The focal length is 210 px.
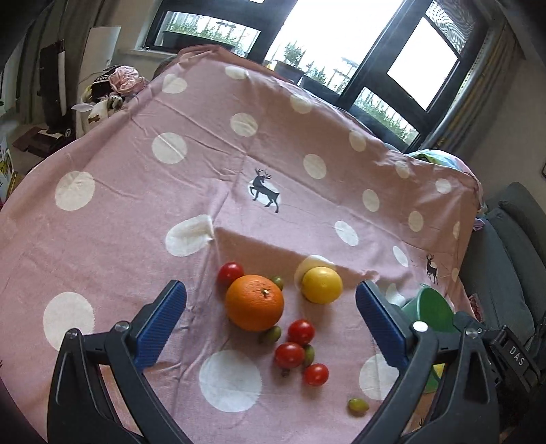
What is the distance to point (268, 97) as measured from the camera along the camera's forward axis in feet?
1.536

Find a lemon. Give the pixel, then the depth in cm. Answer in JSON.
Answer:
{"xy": [321, 284], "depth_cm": 25.3}

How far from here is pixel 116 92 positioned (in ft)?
1.204

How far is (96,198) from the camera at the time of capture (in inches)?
8.16

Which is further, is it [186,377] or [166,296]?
[186,377]

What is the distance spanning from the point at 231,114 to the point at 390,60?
3.615 feet

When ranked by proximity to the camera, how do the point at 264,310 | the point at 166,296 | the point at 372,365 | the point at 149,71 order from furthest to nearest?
the point at 149,71, the point at 372,365, the point at 264,310, the point at 166,296

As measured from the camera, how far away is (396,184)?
1.901ft

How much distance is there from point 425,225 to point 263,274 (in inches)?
23.62

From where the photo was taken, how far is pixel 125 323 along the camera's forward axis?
6.2 cm

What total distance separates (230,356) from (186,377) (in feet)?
0.181

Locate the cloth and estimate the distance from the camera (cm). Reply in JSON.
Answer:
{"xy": [137, 171], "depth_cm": 26.7}

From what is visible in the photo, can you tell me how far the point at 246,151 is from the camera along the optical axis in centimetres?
42.1

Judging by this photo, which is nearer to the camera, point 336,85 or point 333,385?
point 333,385

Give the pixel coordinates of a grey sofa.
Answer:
(512, 246)

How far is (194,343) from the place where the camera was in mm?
162

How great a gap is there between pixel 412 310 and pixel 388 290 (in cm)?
9.8

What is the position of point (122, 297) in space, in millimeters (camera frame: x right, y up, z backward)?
(-155, -76, -163)

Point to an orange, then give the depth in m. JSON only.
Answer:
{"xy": [254, 302], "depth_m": 0.189}

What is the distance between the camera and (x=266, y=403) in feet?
0.498

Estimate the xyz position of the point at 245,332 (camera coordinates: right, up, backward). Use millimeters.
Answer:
(-31, -120, -206)
